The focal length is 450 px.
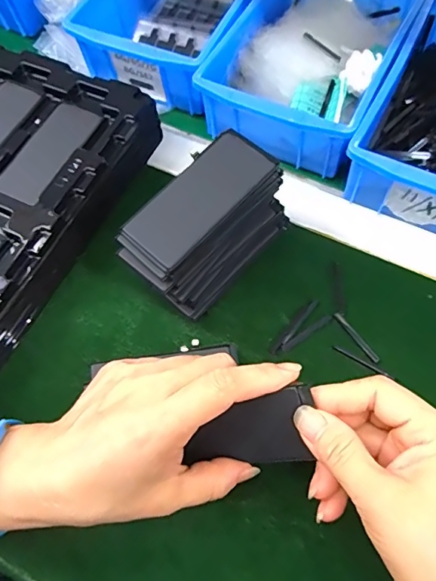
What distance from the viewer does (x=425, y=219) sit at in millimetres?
348

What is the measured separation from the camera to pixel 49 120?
377 mm

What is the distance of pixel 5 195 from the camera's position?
344mm

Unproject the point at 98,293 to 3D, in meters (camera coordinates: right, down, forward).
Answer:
(-0.091, 0.002, 0.348)

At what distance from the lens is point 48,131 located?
1.220ft

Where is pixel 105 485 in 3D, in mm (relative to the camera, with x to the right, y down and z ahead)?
(-54, 94, 219)

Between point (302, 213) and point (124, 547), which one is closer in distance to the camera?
point (124, 547)

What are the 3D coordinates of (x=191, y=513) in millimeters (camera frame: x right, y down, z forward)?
(-16, 135, 275)

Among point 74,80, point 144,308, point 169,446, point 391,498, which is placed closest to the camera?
point 391,498

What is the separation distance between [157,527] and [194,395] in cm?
10.9

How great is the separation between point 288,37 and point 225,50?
2.61 inches

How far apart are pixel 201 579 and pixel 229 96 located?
12.72 inches

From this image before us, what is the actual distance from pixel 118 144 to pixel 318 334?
0.214m

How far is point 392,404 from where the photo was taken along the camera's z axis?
0.221m

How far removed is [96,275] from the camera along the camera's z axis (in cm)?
35.3

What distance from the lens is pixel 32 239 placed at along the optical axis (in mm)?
320

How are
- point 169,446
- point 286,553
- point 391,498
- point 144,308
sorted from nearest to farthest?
1. point 391,498
2. point 169,446
3. point 286,553
4. point 144,308

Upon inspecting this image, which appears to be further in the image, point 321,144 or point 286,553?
point 321,144

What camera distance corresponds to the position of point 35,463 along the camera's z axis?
0.760 feet

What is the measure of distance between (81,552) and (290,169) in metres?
0.318

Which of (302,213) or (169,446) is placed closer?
(169,446)

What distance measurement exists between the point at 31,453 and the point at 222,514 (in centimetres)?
11.9

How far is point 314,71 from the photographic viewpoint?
0.402 meters
